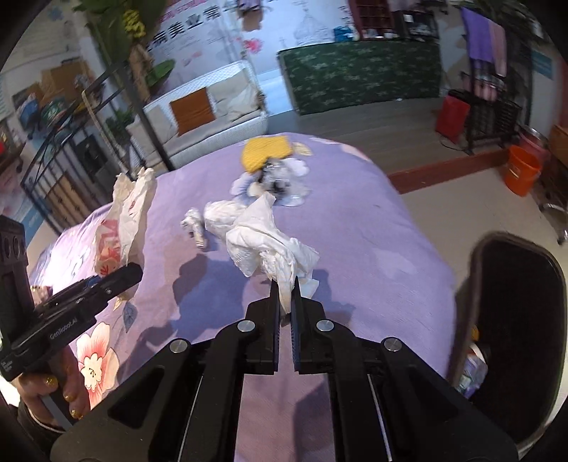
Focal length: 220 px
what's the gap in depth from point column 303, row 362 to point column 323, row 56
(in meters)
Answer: 1.534m
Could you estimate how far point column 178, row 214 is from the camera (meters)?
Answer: 0.390m
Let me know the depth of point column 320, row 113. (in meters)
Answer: 1.967m
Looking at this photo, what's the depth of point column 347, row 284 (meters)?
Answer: 0.196m
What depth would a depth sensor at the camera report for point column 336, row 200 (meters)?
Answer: 0.295m
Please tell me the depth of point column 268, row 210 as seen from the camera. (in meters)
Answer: 0.142m
